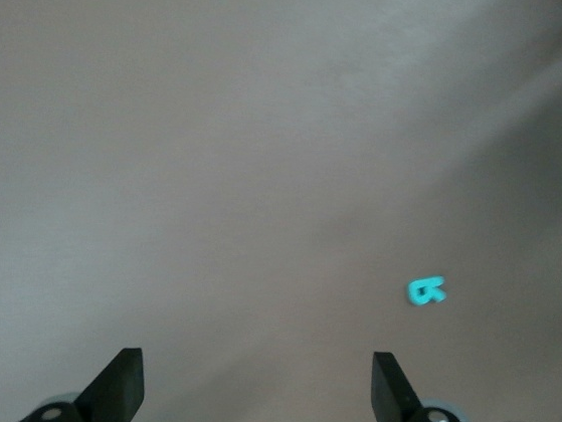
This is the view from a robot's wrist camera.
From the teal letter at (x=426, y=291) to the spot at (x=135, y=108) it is 34.3 cm.
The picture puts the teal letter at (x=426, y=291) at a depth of 39.6 cm.
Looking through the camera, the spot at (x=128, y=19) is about 37.5 cm away.
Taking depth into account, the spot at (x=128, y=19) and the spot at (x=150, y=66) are 4.8 cm apart.
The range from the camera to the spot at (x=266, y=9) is 38.2 cm.
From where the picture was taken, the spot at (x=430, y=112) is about 39.5 cm away.
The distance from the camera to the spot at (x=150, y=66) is 37.8 cm.
